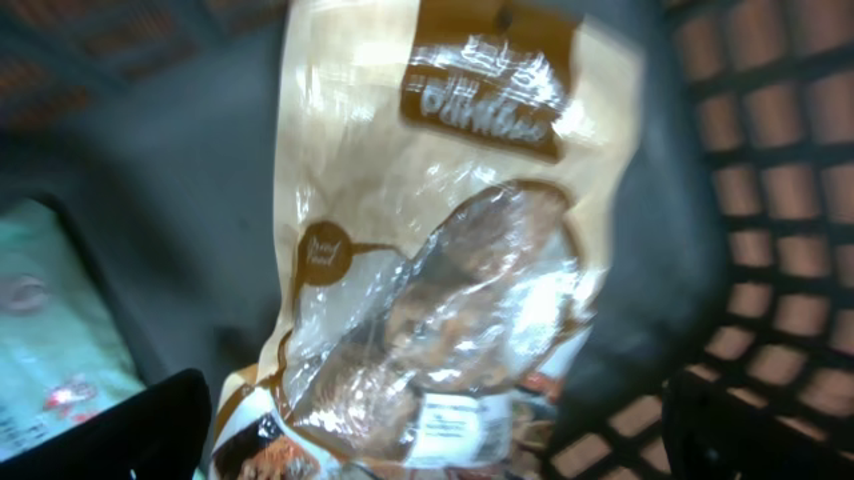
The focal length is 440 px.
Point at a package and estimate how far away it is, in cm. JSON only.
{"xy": [455, 151], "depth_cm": 16.4}
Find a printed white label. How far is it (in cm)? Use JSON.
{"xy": [463, 434], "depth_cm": 18.7}
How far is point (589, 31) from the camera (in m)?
0.186
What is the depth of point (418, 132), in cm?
16.0
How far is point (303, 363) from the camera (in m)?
0.164
